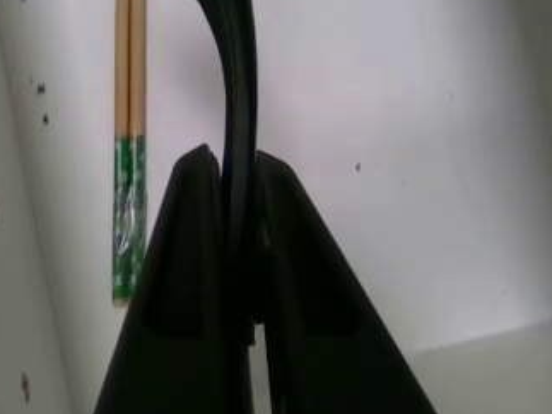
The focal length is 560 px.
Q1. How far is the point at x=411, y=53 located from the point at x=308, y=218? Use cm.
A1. 17.6 cm

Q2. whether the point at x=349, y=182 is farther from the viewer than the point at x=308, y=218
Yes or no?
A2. yes

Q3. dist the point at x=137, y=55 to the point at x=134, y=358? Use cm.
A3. 18.6 cm

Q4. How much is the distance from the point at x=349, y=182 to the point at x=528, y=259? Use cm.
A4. 8.2 cm

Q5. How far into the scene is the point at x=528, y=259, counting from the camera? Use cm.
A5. 25.3 cm

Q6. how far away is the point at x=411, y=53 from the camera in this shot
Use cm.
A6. 25.1 cm

